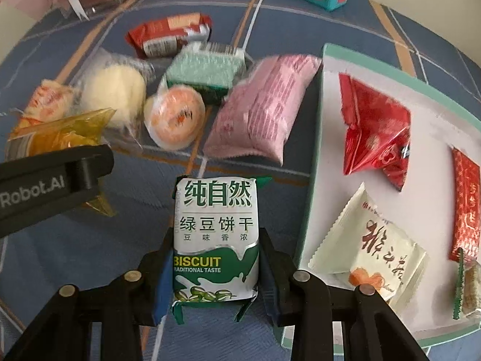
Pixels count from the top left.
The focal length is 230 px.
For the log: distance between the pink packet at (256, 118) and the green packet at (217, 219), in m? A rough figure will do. 0.06 m
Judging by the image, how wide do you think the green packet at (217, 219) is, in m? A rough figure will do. 0.04 m
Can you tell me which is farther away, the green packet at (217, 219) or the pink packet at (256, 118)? the pink packet
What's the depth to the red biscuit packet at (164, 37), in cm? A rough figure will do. 17 cm
